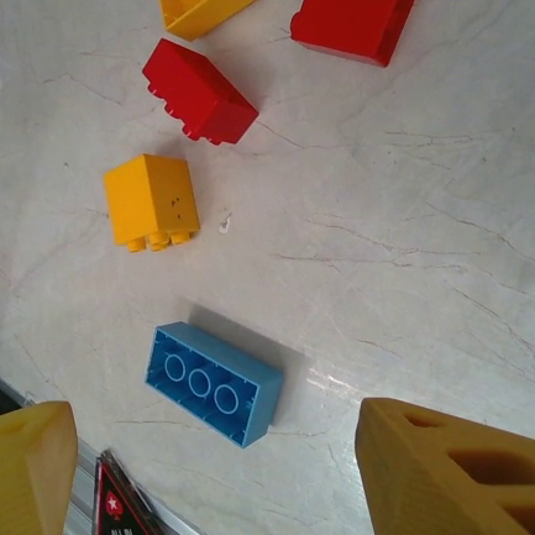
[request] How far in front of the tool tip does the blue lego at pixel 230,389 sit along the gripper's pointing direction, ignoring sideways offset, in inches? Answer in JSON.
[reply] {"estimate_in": 4.1}
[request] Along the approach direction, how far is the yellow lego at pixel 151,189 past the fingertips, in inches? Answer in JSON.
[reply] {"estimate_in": 6.0}
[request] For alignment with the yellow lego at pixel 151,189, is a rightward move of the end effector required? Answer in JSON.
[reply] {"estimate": false}
